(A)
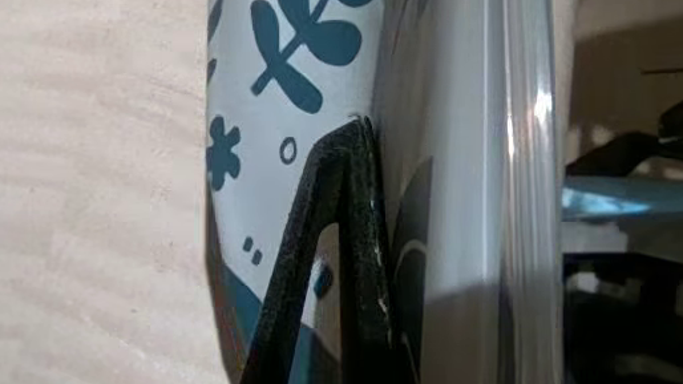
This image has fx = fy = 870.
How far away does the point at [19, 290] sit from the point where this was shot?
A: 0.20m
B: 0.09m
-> A
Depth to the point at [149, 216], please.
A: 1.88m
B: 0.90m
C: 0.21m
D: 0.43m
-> C
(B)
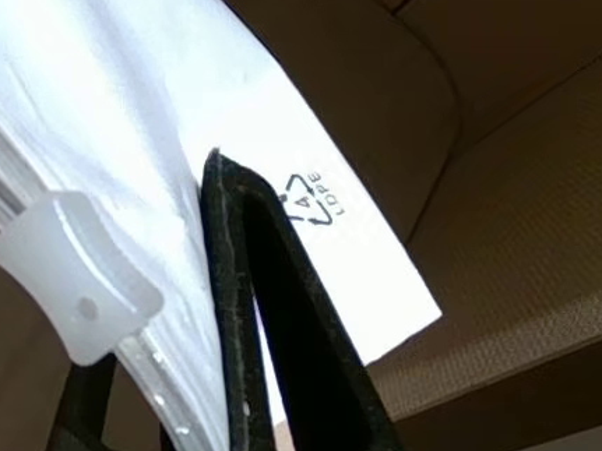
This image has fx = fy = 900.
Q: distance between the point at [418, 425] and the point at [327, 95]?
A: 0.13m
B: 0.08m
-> A
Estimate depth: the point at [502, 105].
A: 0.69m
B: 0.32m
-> B
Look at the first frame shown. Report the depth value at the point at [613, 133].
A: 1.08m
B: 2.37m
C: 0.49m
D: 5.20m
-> A
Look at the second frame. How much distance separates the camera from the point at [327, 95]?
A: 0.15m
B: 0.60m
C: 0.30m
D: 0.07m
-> C
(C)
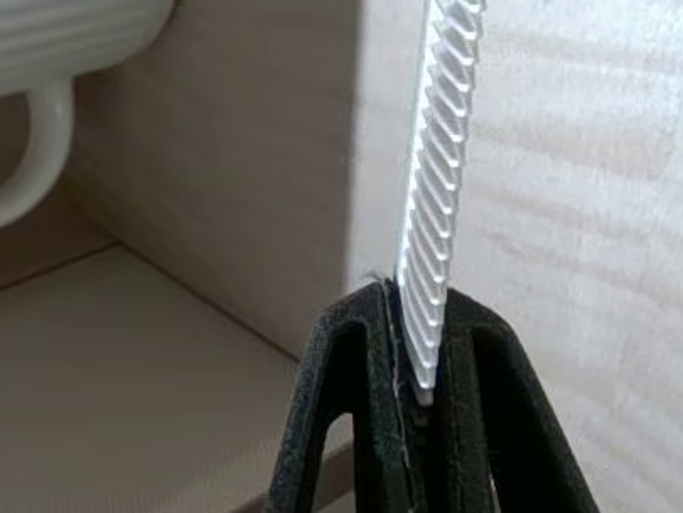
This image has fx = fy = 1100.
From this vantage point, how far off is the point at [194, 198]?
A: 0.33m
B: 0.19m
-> A
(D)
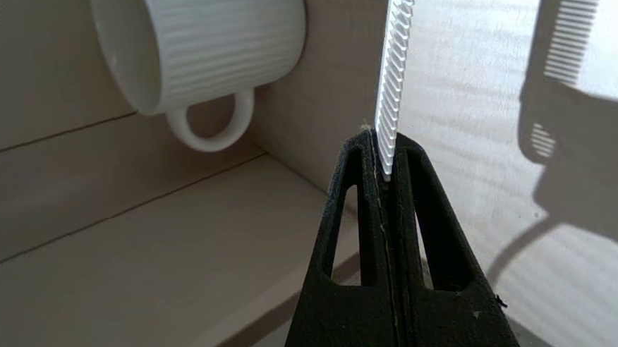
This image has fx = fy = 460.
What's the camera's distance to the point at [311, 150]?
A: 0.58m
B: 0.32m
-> B
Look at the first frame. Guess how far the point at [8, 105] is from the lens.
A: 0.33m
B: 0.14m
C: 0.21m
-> C
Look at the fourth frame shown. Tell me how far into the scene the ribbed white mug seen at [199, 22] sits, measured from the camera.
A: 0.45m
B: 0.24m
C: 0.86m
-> B
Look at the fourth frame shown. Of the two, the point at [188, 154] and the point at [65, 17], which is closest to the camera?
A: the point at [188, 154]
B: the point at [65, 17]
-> B
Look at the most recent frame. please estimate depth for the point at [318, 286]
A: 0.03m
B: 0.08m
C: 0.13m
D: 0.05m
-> B
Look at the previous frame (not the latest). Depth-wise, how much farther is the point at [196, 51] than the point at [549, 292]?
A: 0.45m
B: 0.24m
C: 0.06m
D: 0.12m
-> C
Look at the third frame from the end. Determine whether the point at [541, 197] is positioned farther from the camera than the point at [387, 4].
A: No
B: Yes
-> A
